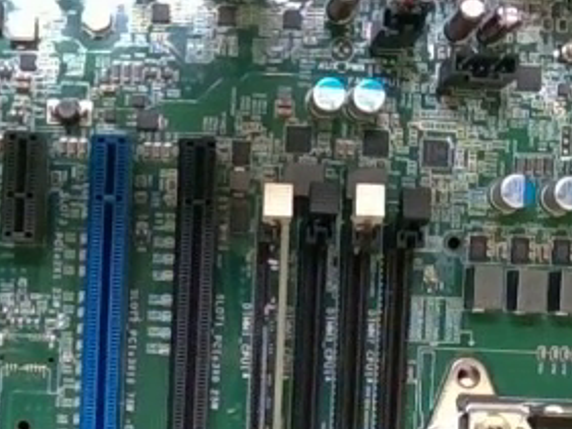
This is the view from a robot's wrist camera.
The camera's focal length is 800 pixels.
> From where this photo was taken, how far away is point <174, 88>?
It's about 19.8cm away.
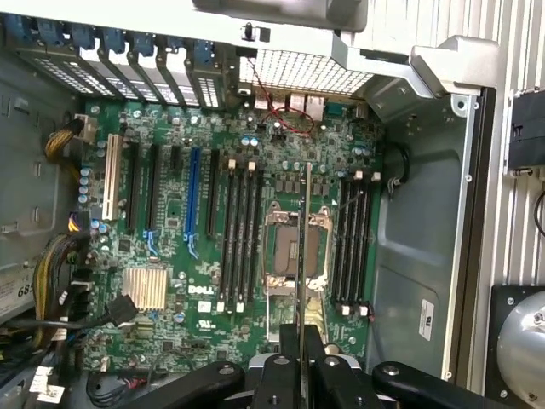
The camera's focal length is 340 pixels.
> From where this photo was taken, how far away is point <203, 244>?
It's about 36.0cm away.
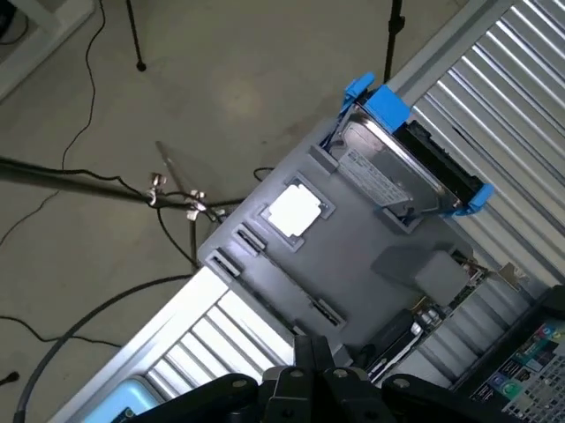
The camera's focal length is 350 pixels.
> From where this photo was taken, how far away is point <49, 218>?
It's about 123.0cm away.
